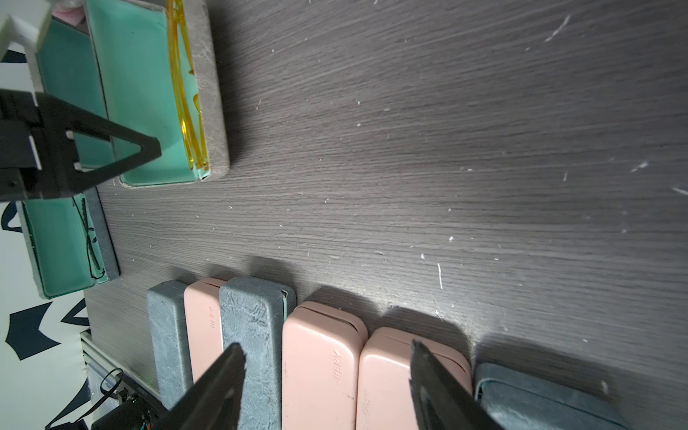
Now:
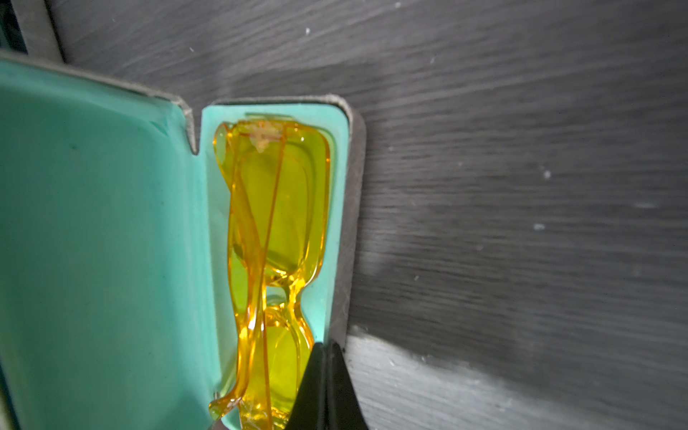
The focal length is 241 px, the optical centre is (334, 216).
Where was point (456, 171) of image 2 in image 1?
[336, 106]
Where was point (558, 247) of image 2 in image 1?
[371, 131]
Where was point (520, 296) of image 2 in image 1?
[362, 157]
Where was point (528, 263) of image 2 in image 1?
[363, 141]
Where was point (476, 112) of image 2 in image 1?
[340, 80]
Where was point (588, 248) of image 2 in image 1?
[379, 130]
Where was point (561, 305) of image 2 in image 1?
[375, 157]
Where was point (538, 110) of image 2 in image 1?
[359, 77]
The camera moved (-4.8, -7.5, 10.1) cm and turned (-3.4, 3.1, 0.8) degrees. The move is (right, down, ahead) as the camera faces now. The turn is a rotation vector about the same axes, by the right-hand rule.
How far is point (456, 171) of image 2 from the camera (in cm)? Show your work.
Same point in image 1: (336, 106)
Lens distortion: small, but non-square pixels can throw off triangulation
Depth by eye ≈ 7.7 cm
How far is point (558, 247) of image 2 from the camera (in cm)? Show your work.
Same point in image 1: (371, 131)
Lens distortion: small
With the camera's turn undone = (371, 131) rotated by (3.4, -3.1, -0.8) degrees = (357, 115)
Shift in x = 357 − 558 = -201 px
Pixels from centre = 357 − 334 = 23 px
Depth = (focal length × move right − pixels from centre × move ahead) ÷ shift = (241 × (-4.8) − 23 × 10.1) ÷ (-201) = (-1156.8 − 232.3) ÷ (-201) = -1389.1 ÷ (-201) = 6.9 cm
